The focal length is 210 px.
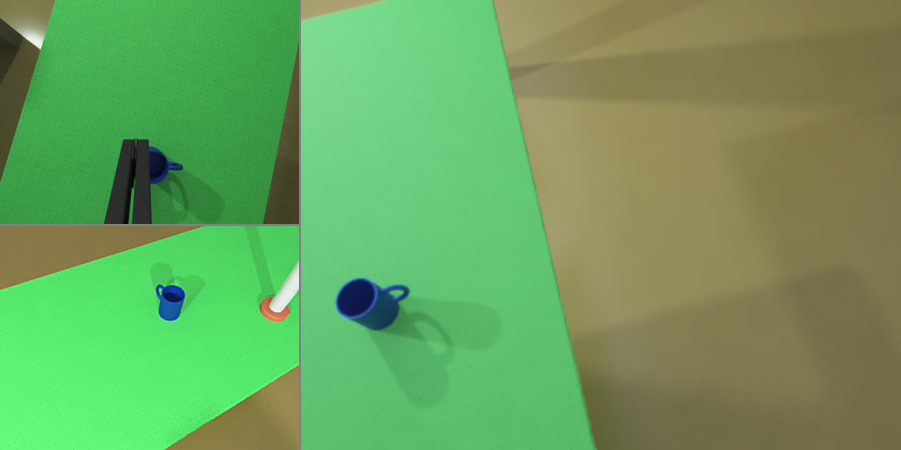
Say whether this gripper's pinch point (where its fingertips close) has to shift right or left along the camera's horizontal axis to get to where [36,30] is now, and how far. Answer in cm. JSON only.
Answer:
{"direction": "left", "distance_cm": 75.9}

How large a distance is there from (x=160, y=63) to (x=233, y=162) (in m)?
0.307

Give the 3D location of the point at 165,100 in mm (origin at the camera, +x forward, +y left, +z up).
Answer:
(519, -40, 30)

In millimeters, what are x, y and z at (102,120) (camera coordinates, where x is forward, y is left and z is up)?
(505, 115, -20)

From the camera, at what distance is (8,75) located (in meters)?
1.386

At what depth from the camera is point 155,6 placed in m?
0.533

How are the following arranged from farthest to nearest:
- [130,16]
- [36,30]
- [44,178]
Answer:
[36,30] → [130,16] → [44,178]

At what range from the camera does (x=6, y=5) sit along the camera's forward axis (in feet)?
4.642

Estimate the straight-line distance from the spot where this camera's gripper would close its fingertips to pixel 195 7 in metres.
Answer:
0.512

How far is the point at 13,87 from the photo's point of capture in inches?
54.45

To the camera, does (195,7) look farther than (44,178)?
Yes

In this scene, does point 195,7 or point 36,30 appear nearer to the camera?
point 195,7

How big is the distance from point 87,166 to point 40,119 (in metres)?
0.159

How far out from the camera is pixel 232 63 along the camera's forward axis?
0.537 metres

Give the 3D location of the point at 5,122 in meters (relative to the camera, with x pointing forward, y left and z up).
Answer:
(1.365, 0.945, -0.066)

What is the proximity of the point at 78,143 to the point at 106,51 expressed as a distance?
0.772ft

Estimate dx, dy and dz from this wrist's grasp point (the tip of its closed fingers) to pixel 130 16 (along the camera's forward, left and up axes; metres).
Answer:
(0.383, 0.040, 0.269)

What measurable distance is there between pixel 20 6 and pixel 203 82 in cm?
150.2

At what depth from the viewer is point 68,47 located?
0.511 metres

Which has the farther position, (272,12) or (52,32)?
(272,12)

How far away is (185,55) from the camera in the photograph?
1.737 ft

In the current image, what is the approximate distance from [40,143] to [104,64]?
0.791 ft

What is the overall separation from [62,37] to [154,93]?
0.865 feet

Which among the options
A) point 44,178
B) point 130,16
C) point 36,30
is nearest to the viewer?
point 44,178

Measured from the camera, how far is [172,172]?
20.01 inches

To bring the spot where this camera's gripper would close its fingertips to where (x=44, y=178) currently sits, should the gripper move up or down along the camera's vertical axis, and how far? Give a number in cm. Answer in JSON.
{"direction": "down", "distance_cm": 12.7}

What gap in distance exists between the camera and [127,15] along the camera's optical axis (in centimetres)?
52.6
